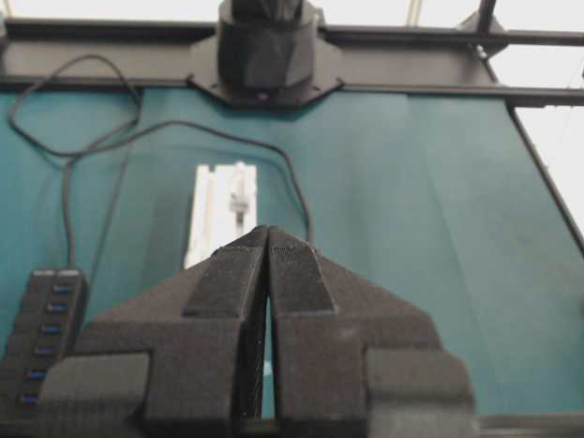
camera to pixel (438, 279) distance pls ~0.449 metres
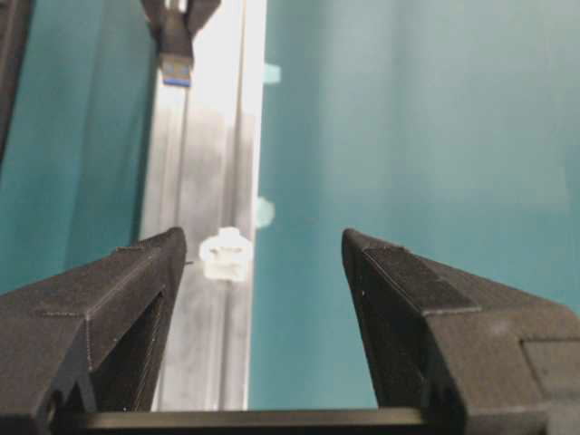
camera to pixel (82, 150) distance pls ~0.333 metres
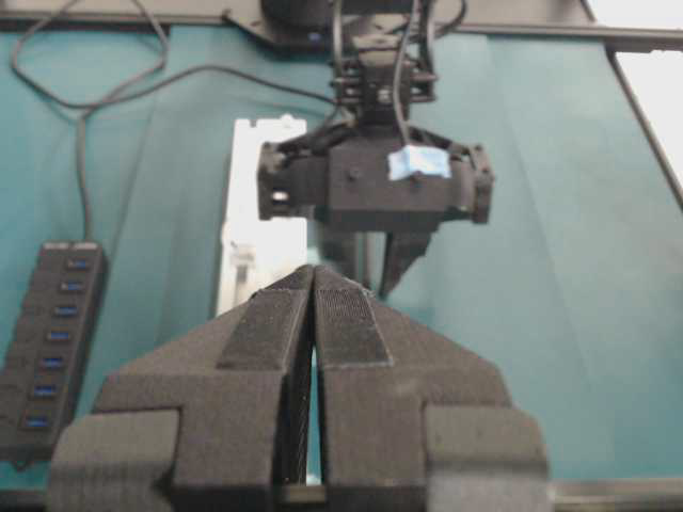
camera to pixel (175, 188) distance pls ~0.485 metres
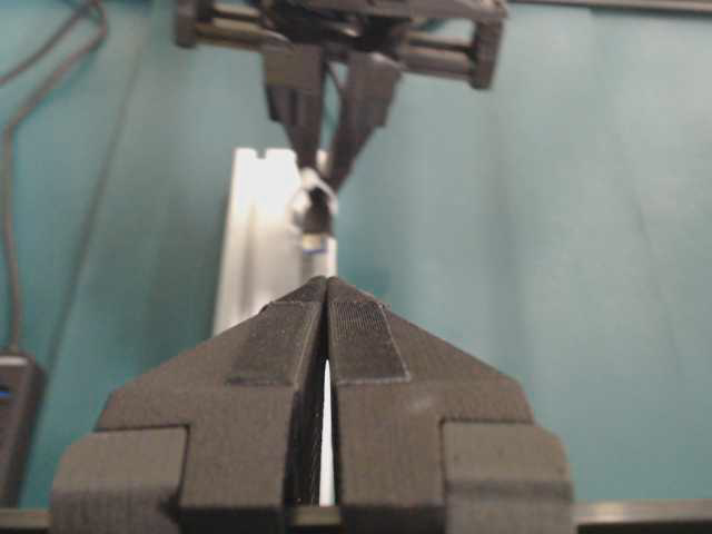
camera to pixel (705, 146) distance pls ~0.474 metres
